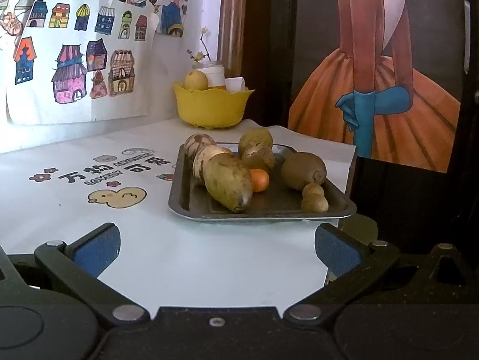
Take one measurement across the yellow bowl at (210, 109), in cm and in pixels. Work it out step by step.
Physical span ≈ 16.8 cm
Edge pixels: (177, 104), (244, 110)
Span in pixels = √((244 - 177)² + (110 - 104)²) = 67 px
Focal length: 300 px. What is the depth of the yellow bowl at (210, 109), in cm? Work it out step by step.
Depth = focal length · physical span / span in pixels = 300 · 16.8 / 67 = 75.2 cm
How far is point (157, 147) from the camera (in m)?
0.556
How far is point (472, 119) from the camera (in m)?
0.717
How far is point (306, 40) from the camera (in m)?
0.927
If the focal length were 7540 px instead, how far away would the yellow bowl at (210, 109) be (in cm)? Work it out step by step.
Depth = focal length · physical span / span in pixels = 7540 · 16.8 / 67 = 1890.6 cm
